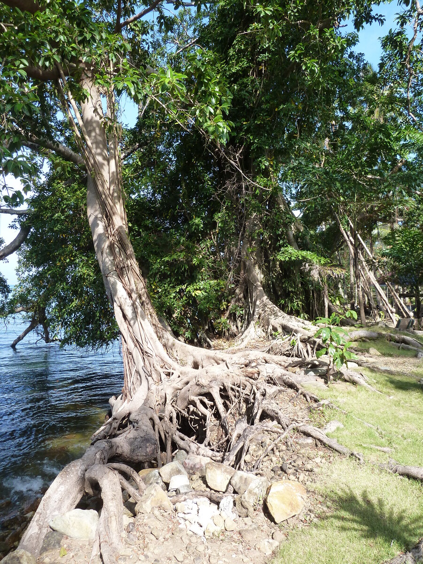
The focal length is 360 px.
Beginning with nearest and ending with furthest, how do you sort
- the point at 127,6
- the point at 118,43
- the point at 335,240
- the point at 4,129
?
1. the point at 4,129
2. the point at 118,43
3. the point at 127,6
4. the point at 335,240

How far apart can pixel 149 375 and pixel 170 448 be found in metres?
1.47

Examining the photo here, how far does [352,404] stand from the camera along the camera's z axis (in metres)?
5.24

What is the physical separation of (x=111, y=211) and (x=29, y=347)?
1906cm

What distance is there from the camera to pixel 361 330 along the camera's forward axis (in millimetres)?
8891

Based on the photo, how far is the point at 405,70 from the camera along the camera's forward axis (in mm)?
9922

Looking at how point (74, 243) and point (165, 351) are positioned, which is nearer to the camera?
point (165, 351)

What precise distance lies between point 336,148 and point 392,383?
7.68 metres

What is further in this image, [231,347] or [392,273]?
[392,273]

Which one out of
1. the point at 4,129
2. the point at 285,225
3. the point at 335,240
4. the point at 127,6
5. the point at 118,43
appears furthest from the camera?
the point at 335,240

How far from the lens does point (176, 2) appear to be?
722cm

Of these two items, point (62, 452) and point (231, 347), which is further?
point (231, 347)

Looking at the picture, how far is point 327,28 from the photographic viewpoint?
8.60 meters

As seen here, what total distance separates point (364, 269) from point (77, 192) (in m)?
10.8

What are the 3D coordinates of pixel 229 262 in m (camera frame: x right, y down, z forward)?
(0.48, -0.51, 9.71)

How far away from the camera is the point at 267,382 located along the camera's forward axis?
6.01m

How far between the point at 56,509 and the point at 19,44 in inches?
209

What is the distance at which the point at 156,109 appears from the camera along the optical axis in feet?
24.3

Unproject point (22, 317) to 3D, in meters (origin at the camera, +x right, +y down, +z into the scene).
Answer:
(-7.42, 1.41, 14.27)

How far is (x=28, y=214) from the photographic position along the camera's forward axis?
10.8 meters

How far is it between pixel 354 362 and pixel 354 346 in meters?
1.20

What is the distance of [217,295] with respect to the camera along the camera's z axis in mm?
9406

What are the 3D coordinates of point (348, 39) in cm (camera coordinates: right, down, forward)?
(362, -643, 961)
